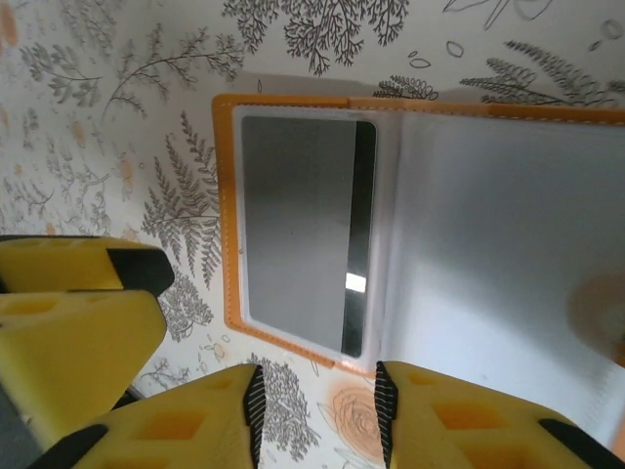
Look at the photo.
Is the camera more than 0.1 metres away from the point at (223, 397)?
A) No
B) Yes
A) No

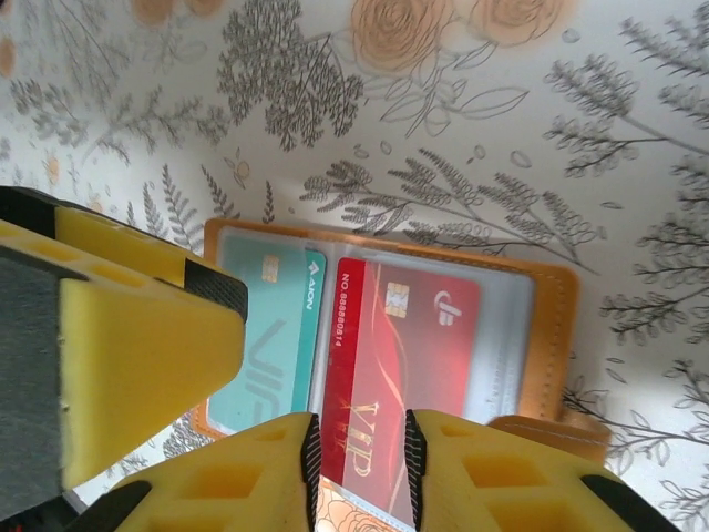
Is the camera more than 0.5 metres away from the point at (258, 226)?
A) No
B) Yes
A) No

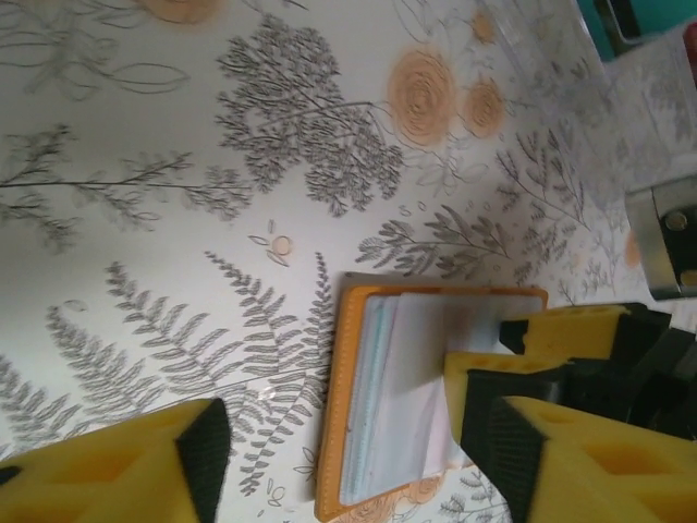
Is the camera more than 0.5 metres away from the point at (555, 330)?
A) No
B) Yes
A) No

